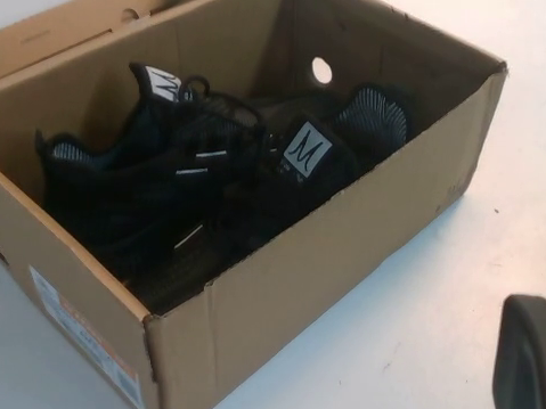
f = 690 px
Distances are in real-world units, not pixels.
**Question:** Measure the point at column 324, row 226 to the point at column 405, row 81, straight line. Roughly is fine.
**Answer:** From the point at column 324, row 226 to the point at column 405, row 81 it is 20 centimeters.

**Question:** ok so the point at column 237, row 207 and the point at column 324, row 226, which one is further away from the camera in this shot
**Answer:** Between the point at column 237, row 207 and the point at column 324, row 226, the object deeper in the scene is the point at column 237, row 207.

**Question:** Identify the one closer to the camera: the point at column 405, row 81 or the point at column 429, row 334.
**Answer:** Weighing the point at column 405, row 81 against the point at column 429, row 334 for camera distance, the nearer is the point at column 429, row 334.

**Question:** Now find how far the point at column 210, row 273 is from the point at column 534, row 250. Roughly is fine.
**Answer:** Between the point at column 534, row 250 and the point at column 210, row 273, the distance is 25 centimeters.

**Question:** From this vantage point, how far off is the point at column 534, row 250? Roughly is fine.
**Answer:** The point at column 534, row 250 is at a depth of 53 centimeters.

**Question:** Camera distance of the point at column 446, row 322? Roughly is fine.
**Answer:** The camera depth at the point at column 446, row 322 is 48 centimeters.

